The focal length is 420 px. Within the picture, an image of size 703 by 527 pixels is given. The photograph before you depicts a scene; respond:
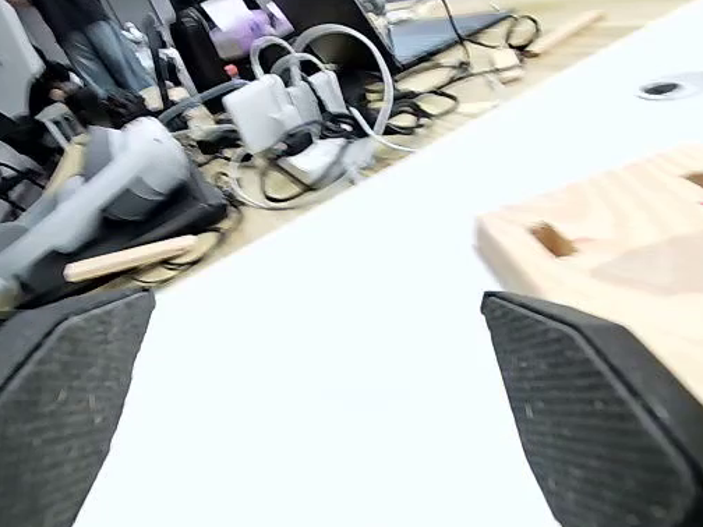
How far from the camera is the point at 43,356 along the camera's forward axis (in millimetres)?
58

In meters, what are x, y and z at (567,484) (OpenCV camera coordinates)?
(0.034, 0.036, 0.068)

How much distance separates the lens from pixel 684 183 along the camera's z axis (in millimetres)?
260

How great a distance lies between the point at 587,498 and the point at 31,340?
86 mm

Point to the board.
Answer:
(649, 253)

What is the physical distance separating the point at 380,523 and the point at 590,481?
0.526ft

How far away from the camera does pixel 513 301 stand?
9.0cm

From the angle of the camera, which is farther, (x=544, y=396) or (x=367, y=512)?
(x=367, y=512)

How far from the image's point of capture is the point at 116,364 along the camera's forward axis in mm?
77

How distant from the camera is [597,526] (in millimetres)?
61

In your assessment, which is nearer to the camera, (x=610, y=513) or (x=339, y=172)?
(x=610, y=513)

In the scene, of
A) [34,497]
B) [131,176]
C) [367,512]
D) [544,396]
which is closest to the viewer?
[34,497]

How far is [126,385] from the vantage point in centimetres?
8.1

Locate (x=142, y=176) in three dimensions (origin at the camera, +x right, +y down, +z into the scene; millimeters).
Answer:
(-239, -100, 476)

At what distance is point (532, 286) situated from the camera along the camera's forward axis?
0.778 feet

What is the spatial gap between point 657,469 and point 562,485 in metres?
0.020

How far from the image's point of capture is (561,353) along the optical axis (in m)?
0.072

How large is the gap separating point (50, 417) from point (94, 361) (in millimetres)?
13
